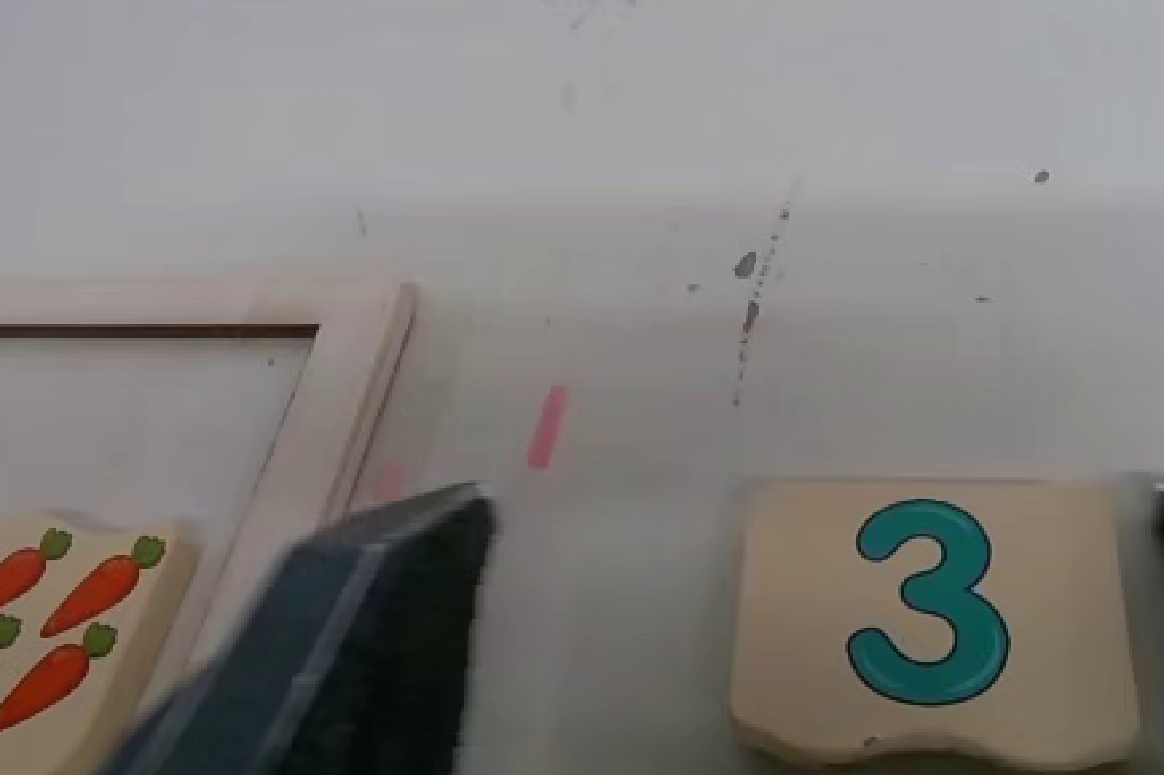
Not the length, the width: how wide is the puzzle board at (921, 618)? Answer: The puzzle board at (921, 618): about 36 mm.
